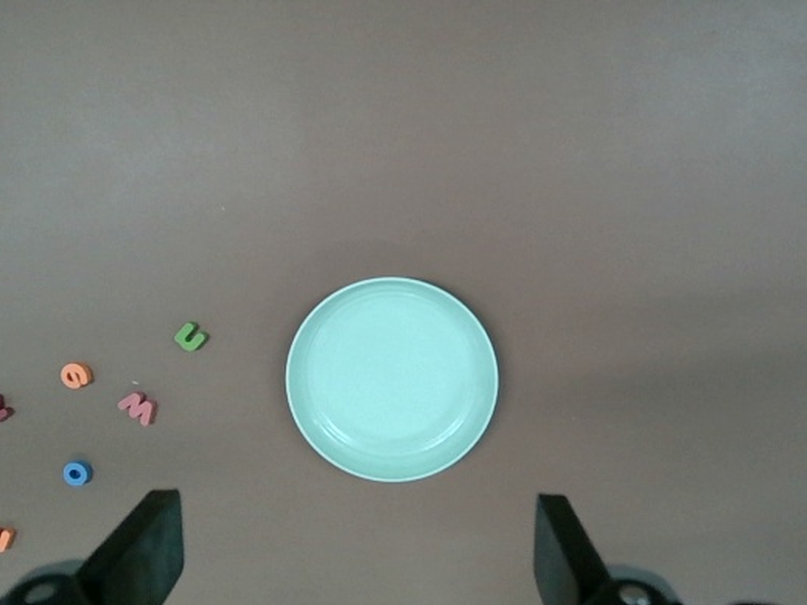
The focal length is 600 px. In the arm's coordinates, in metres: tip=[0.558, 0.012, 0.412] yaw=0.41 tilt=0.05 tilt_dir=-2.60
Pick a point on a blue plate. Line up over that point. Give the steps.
Blue plate: at (391, 367)
Going straight down, the gripper lands at: (407, 299)
Gap right in the picture ≈ -0.016 m
Gap up in the picture ≈ -0.067 m
Picture right, in the arm's axes = (cos(yaw), sin(yaw)) = (cos(0.41), sin(0.41)) = (0.917, 0.399)
Picture up, in the arm's axes = (-sin(yaw), cos(yaw)) = (-0.399, 0.917)
Move = gap right × picture right + gap up × picture up = -0.016 × (0.917, 0.399) + (-0.067) × (-0.399, 0.917) = (0.012, -0.068) m
New position = tip + move = (0.558, 0.012) + (0.012, -0.068) = (0.570, -0.056) m
Length of the move = √(0.012² + (-0.068)²) = 0.069 m
Lined up to begin with (within 0.02 m)? 0.069 ≥ 0.02, so no
